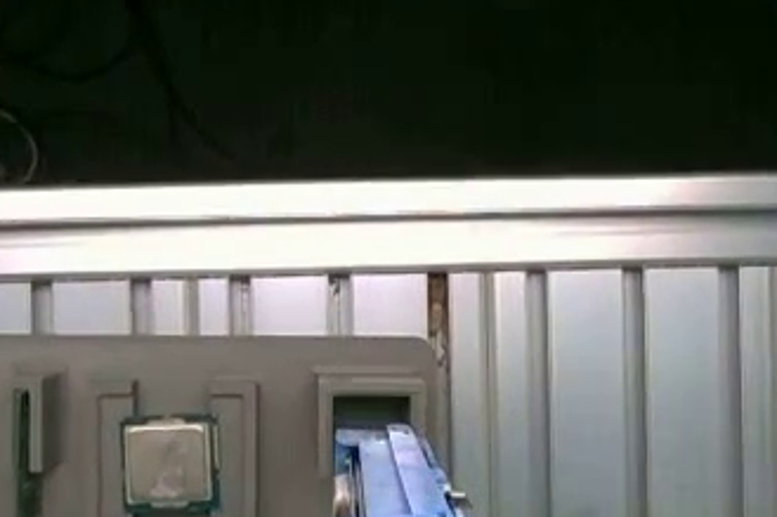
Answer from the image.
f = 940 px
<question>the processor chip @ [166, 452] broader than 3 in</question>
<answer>nope</answer>
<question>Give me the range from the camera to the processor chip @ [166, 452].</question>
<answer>It's 35.6 cm away.</answer>
